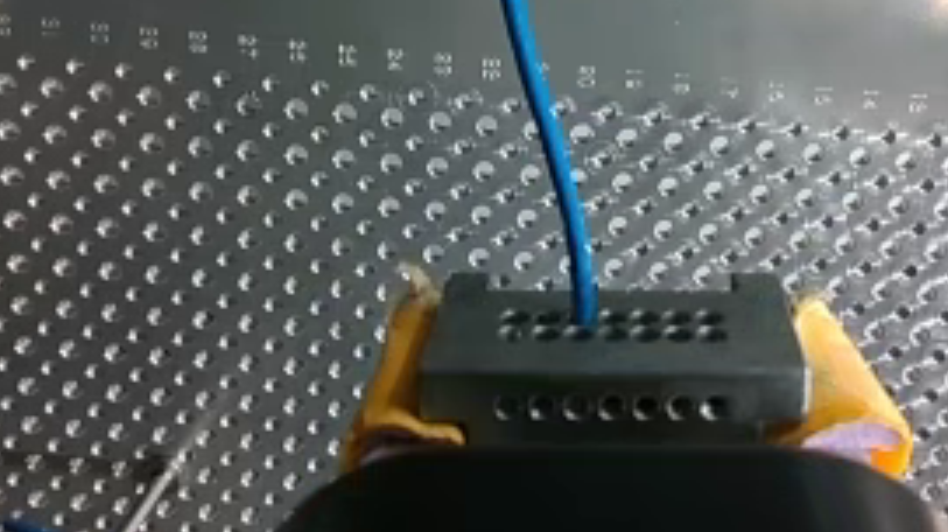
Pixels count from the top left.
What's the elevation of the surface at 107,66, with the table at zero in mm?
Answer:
about 0 mm
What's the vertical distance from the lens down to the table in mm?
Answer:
about 432 mm
